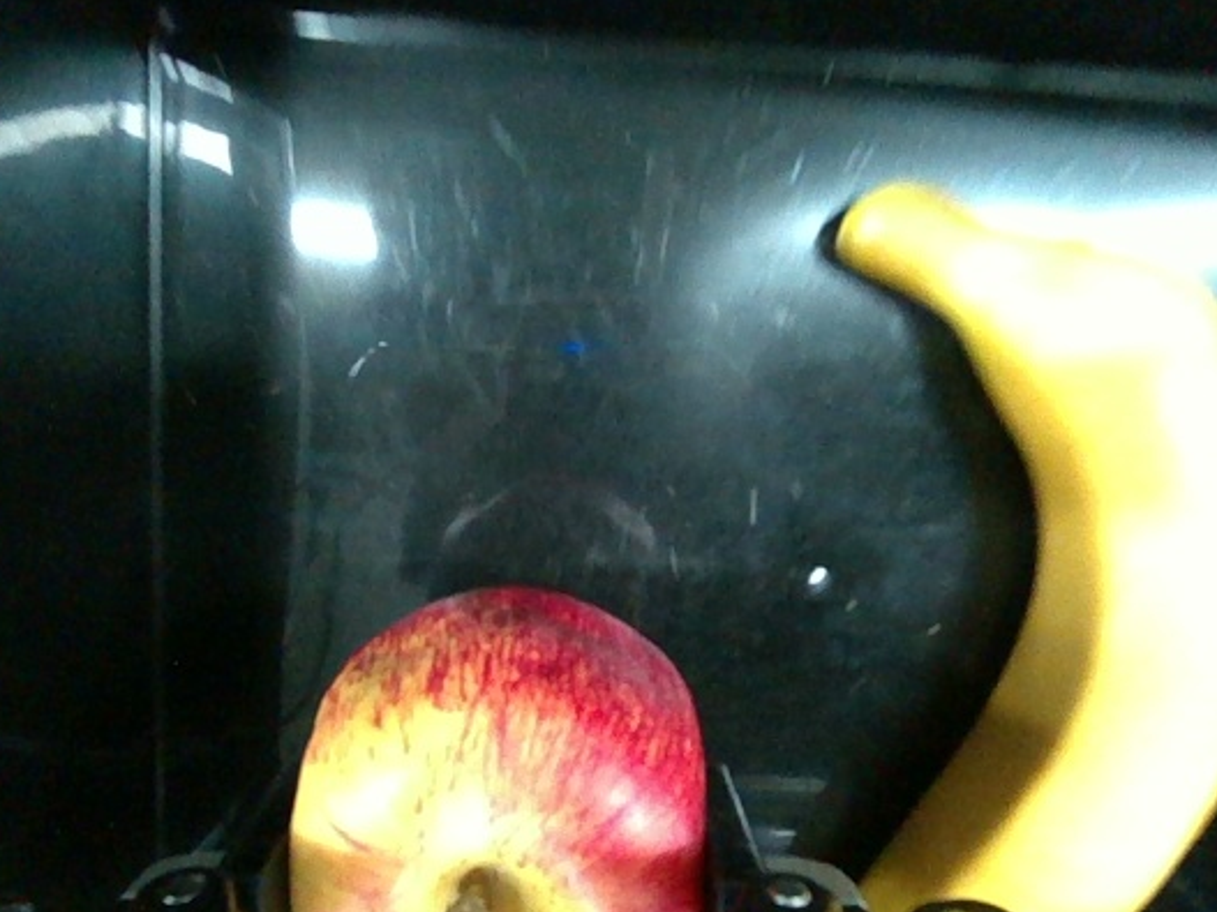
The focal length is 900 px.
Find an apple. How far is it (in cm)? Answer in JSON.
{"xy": [499, 804], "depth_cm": 12.1}
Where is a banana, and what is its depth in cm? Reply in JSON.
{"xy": [1137, 606], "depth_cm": 15.5}
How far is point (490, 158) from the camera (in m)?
0.181
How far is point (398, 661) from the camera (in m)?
0.134
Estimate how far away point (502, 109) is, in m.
0.179
